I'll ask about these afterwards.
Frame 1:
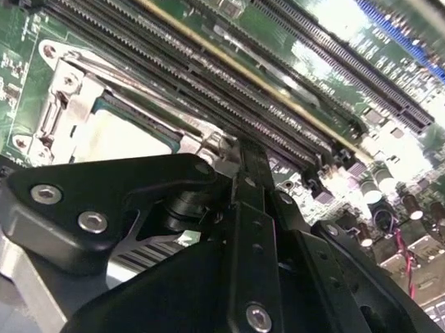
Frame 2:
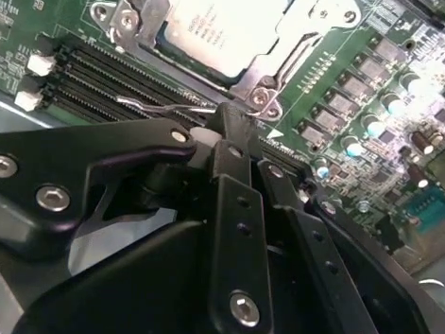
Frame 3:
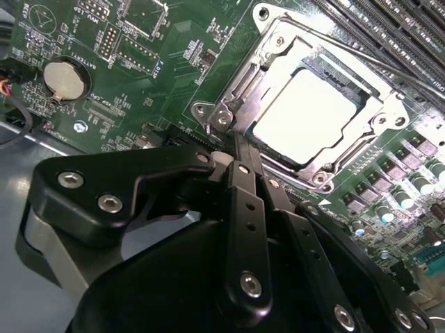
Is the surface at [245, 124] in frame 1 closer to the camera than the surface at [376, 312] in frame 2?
nope
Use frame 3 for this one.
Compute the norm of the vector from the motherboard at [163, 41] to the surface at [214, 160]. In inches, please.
2.5
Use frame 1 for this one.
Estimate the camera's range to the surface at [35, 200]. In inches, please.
2.7
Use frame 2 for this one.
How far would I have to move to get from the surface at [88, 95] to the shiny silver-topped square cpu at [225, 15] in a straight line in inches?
3.1
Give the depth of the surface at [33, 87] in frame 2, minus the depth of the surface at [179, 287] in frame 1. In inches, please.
3.8
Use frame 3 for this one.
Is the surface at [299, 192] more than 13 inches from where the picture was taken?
nope
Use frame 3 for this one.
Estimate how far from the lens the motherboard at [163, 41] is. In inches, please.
5.3
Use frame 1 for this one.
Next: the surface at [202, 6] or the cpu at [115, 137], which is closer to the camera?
surface at [202, 6]
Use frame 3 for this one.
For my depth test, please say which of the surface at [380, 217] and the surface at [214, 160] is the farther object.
surface at [380, 217]
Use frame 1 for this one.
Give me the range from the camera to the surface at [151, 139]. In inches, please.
6.0
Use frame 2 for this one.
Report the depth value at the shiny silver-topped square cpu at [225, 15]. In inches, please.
6.1
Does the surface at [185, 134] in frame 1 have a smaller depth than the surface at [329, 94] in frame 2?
yep
